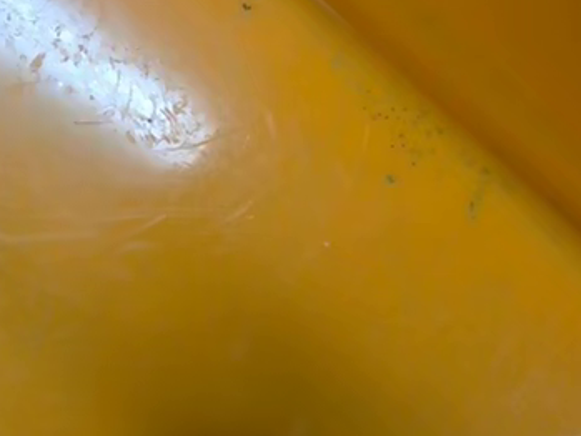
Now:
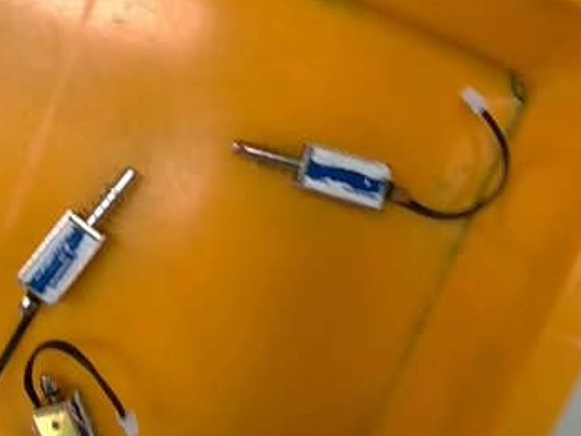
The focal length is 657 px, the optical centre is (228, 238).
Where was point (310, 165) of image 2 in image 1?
out of view
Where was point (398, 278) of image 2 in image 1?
out of view
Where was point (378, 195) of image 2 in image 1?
out of view
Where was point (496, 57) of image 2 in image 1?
out of view
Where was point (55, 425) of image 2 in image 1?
out of view
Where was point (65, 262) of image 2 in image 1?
out of view
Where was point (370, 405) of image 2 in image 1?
out of view
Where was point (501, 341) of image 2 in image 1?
out of view
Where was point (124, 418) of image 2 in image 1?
out of view
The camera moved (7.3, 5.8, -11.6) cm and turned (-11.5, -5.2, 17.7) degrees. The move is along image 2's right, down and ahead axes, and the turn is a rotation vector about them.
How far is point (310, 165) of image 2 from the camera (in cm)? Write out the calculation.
In image 1: out of view, so can't triangulate
Estimated depth ~ 21.8 cm
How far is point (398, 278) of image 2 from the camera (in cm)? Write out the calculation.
In image 1: out of view, so can't triangulate
Estimated depth ~ 23.8 cm
